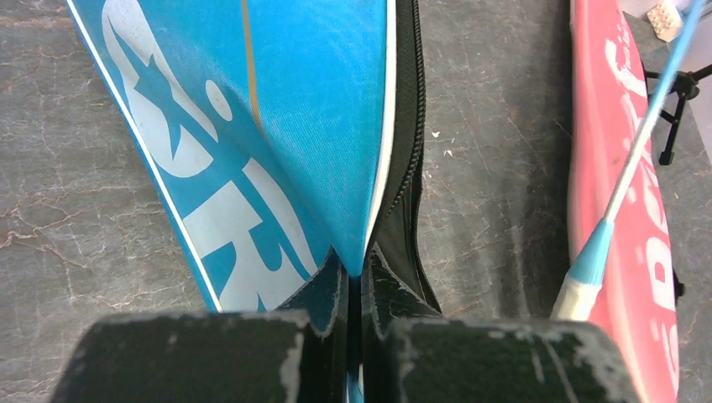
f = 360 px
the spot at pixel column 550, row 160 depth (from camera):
46.0 cm
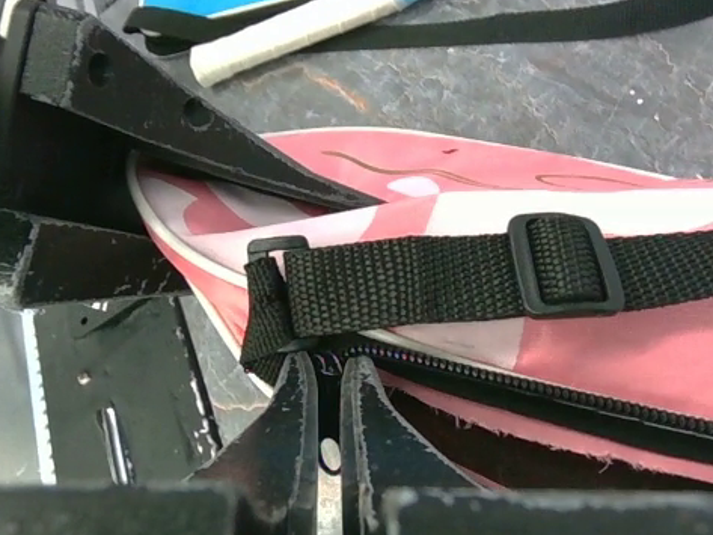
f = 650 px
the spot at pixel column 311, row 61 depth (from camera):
46.2 cm
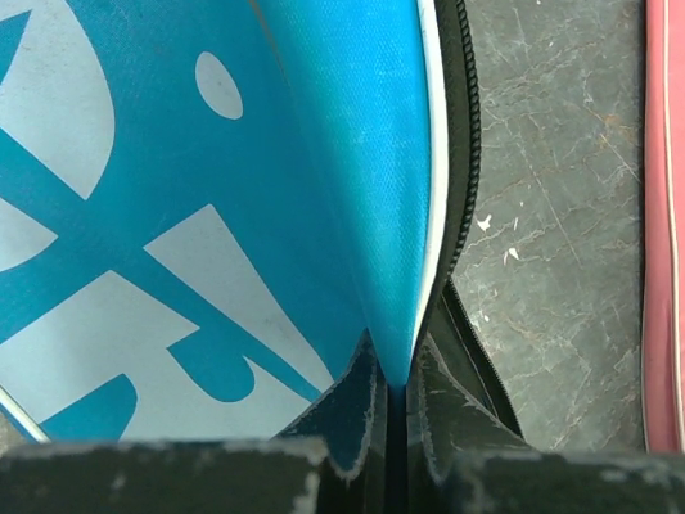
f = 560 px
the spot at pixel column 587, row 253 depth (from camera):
33.0 cm
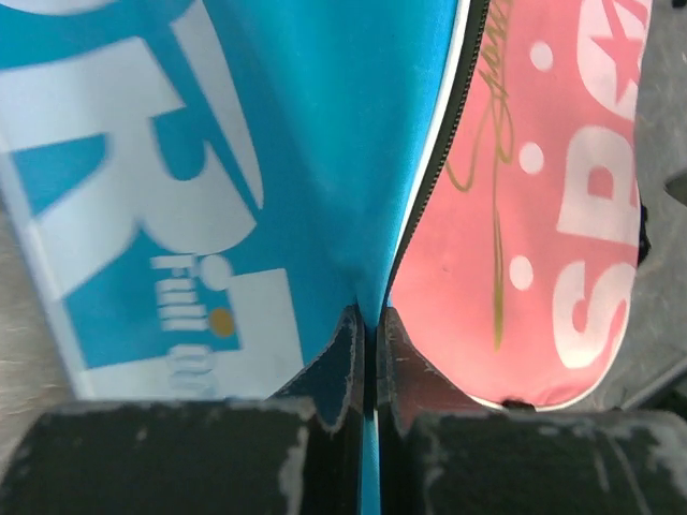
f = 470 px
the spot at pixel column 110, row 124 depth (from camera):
20.2 cm
